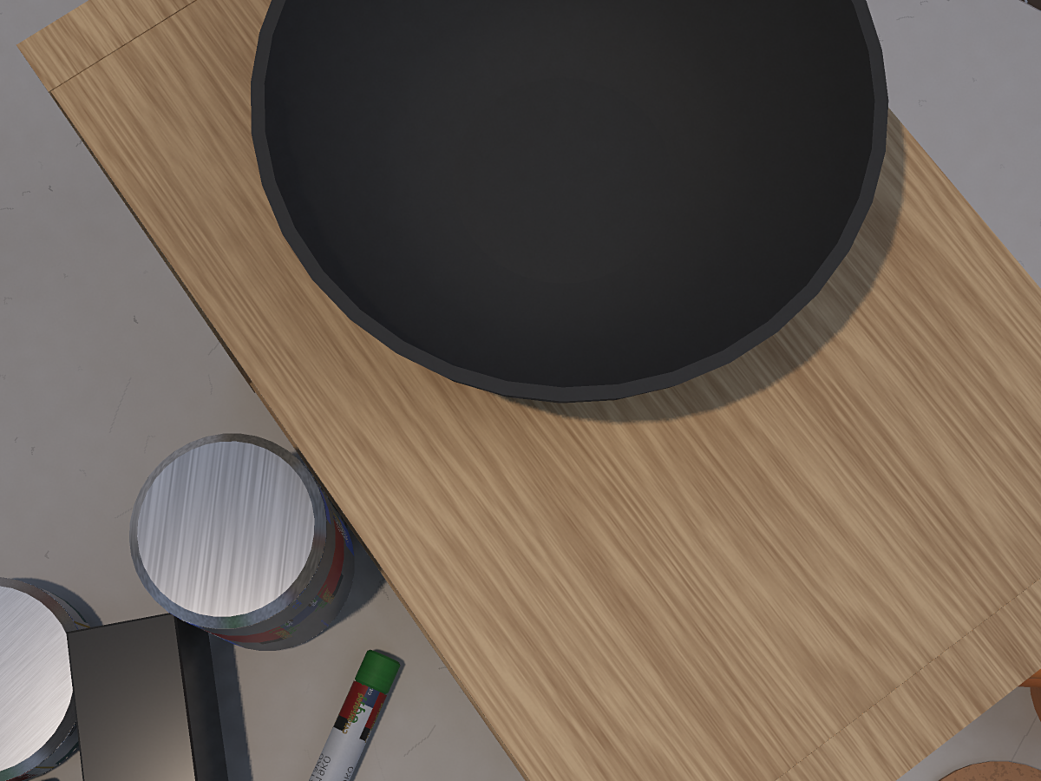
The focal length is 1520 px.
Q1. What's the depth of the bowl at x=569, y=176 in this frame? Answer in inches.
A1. 14.9 inches

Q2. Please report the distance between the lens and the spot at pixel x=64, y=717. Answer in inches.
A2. 24.5 inches

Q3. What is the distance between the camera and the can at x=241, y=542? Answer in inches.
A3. 22.2 inches

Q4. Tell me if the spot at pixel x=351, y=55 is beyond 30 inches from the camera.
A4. No

